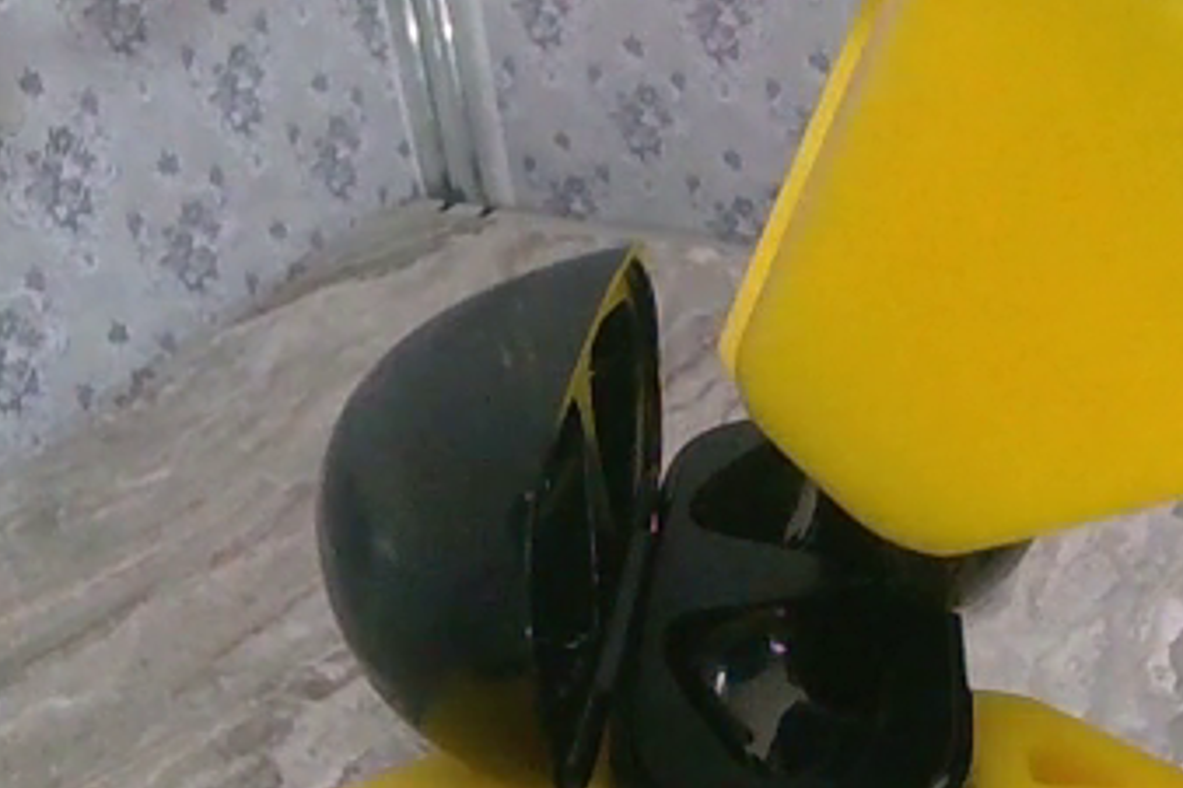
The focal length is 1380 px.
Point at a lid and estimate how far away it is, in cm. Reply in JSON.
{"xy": [488, 471], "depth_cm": 7.0}
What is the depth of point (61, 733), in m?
0.46
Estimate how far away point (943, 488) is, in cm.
6.8
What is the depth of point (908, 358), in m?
0.07
